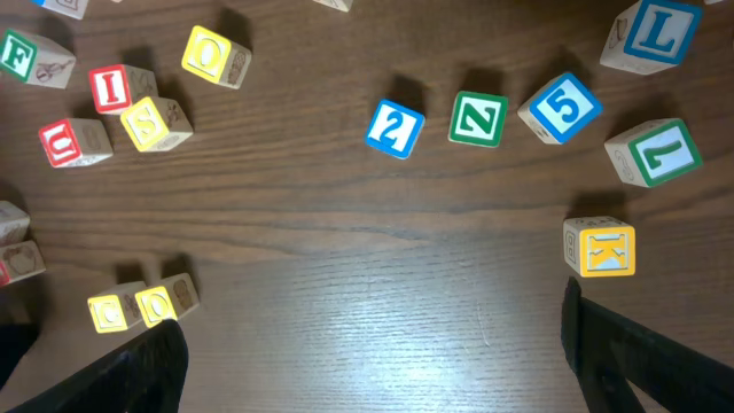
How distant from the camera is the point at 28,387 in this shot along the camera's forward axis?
365 millimetres

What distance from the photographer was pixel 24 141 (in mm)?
319

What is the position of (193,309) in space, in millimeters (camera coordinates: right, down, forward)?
(-145, 89, 316)

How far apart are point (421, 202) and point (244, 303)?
0.167m

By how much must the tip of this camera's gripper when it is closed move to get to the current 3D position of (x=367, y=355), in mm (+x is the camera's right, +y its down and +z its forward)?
(4, 84, 200)

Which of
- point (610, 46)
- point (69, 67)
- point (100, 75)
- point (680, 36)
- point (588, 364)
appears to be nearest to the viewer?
point (588, 364)

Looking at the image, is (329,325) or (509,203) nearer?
(509,203)

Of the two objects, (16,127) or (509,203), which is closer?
(509,203)

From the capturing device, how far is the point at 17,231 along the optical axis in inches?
12.82

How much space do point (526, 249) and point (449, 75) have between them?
0.132m

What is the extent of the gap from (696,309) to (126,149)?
1.431 ft

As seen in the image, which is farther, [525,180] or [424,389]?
[424,389]

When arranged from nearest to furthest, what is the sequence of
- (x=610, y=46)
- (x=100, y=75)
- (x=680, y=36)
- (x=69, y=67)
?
(x=680, y=36) < (x=610, y=46) < (x=100, y=75) < (x=69, y=67)

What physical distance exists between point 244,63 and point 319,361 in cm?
23.8

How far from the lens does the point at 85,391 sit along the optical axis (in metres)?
0.064

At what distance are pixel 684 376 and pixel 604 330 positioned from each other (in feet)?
0.061

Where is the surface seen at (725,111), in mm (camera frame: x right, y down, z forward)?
(222, -57, 226)

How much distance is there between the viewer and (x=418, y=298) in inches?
11.01

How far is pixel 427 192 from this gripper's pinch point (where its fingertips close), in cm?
18.2

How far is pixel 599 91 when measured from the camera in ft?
0.774

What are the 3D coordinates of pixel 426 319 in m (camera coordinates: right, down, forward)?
(0.047, 0.087, 0.281)

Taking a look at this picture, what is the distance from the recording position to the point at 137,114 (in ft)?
0.859

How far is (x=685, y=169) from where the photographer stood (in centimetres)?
20.8

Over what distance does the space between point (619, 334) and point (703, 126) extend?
0.771ft

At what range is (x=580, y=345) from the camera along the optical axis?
0.088m

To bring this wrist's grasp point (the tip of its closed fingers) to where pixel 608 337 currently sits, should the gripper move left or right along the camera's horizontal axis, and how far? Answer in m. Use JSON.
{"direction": "right", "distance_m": 0.052}

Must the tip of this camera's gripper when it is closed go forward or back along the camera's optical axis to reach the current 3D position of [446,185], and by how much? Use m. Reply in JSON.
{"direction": "forward", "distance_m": 0.168}
